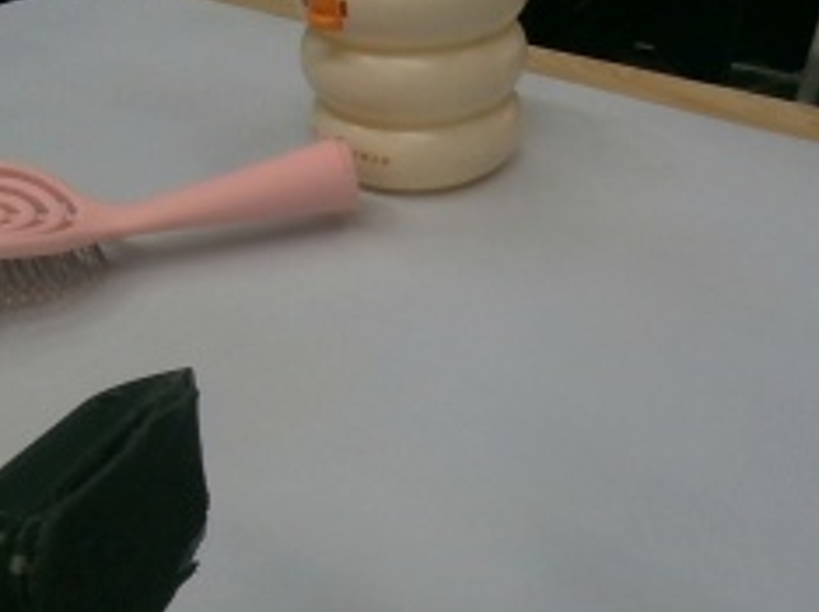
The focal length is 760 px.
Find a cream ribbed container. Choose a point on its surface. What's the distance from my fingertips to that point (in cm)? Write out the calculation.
Where the fingertips would meet: pixel (506, 428), depth ≈ 11.2 cm
Cream ribbed container: pixel (414, 40), depth ≈ 29.8 cm
Forward = object depth − fingertip depth = 29.8 − 11.2 = 18.6 cm
Right of the fingertips ≈ -2.1 cm
Down from the fingertips ≈ -13.9 cm
Total distance = √(forward² + right² + down²) = √(18.6² + (-2.1)² + (-13.9)²) = 23.3 cm
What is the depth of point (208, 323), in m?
0.279
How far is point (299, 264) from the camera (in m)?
0.307
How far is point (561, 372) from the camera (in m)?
0.257
